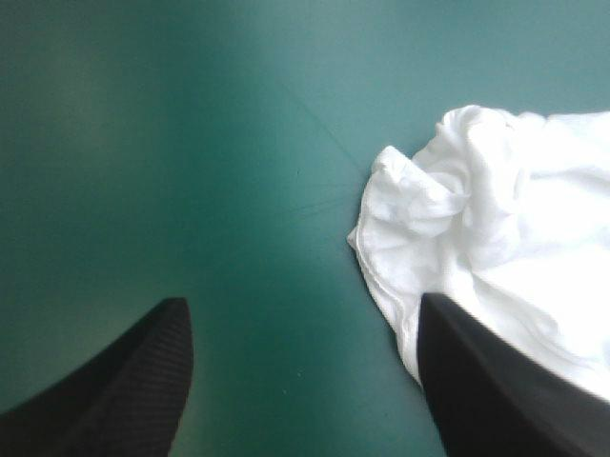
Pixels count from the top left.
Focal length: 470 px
Question: Is the distance from the camera to the point at [291, 39] smaller than the distance from the camera to the point at [521, 427]? Answer in JSON.
Answer: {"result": false}

Question: depth of the point at [123, 97]
(Unit: centimetres) Answer in JSON.
Answer: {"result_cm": 32.5}

Question: Depth reading at the point at [128, 414]? (Unit: centimetres) Answer in JSON.
Answer: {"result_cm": 8.1}

